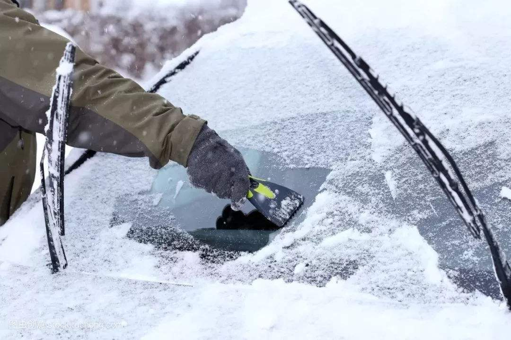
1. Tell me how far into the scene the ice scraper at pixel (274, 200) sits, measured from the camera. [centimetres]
Estimated at 133.1 cm.
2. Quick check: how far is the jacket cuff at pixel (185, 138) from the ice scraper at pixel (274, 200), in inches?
They're about 7.7 in apart.
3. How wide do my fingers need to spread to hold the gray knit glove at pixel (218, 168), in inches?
That'd be about 4.1 in.
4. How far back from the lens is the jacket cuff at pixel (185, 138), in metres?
The camera is 1.328 m from the jacket cuff at pixel (185, 138).
